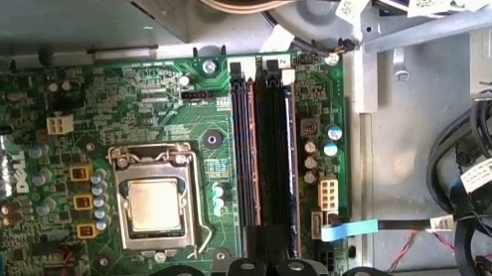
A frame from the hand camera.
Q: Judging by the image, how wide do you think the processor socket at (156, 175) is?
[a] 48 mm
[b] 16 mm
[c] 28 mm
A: [a] 48 mm
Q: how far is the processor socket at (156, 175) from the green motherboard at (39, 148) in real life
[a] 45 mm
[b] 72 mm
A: [b] 72 mm
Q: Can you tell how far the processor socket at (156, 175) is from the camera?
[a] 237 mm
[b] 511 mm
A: [a] 237 mm
